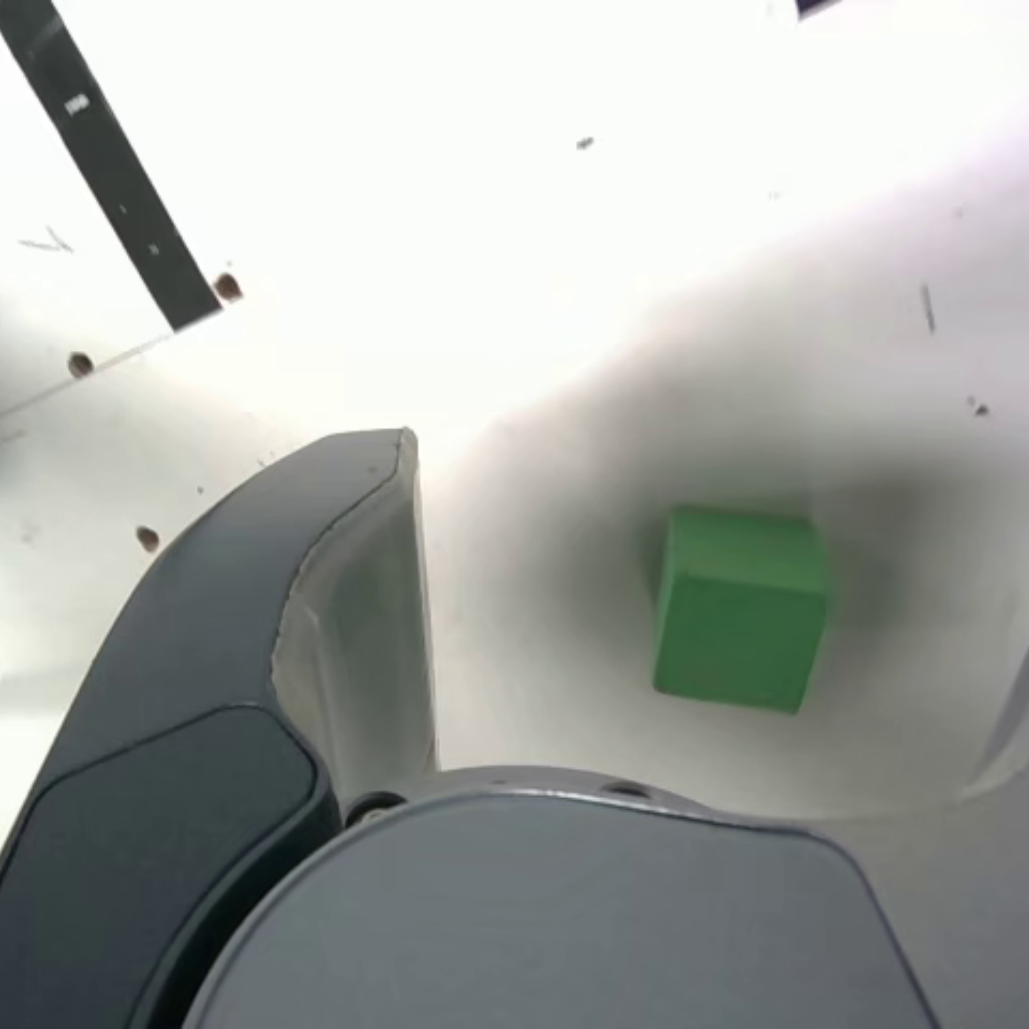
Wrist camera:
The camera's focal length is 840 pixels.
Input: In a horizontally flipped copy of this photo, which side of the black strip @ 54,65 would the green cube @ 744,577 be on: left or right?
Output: Left
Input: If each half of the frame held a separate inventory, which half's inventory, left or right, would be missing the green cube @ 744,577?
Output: Left
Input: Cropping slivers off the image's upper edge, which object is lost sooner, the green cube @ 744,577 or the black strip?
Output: The black strip
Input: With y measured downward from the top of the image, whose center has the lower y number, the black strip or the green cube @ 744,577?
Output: The black strip
